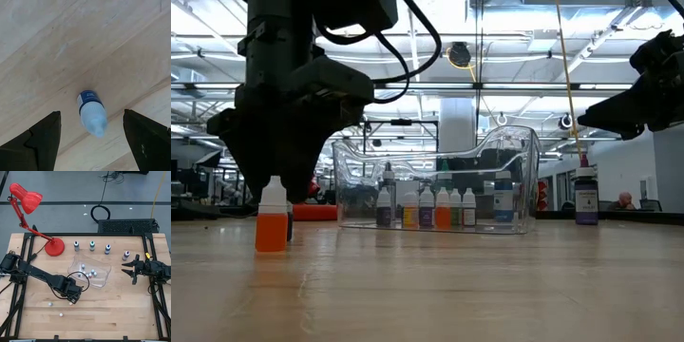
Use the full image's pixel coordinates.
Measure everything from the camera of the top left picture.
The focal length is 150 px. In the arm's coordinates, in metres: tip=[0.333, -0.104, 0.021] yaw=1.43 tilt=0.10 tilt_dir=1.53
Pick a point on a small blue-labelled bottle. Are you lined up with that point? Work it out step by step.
Small blue-labelled bottle: pixel (91, 112)
Where the gripper would land: (91, 113)
Gap right in the picture: about -0.001 m
Gap up in the picture: about 0.005 m
Picture right, in the arm's axes = (cos(yaw), sin(yaw)) = (cos(1.43), sin(1.43)) = (0.140, 0.990)
Picture up, in the arm's axes = (-sin(yaw), cos(yaw)) = (-0.990, 0.140)
Move = gap right * picture right + gap up * picture up = -0.001 * (0.140, 0.990) + 0.005 * (-0.990, 0.140) = (-0.005, 0.000) m
Target = tip + move = (0.333, -0.104) + (-0.005, 0.000) = (0.328, -0.104) m
Distance to move = sqrt((-0.005)^2 + 0.000^2) = 0.005 m
Lined up (within 0.02 m)? 0.005 < 0.02, so yes
